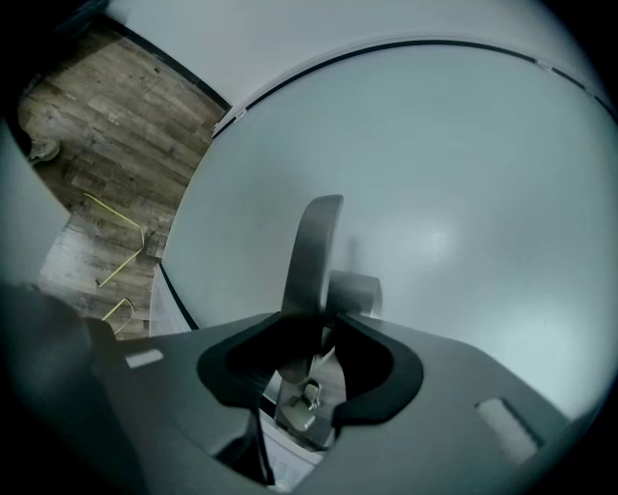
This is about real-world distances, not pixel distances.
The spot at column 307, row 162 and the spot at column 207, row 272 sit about 29 cm from each other.
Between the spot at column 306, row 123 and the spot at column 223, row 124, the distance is 71 cm.
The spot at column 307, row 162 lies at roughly 23 cm from the camera.
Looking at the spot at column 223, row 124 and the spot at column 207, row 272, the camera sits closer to the spot at column 207, row 272.
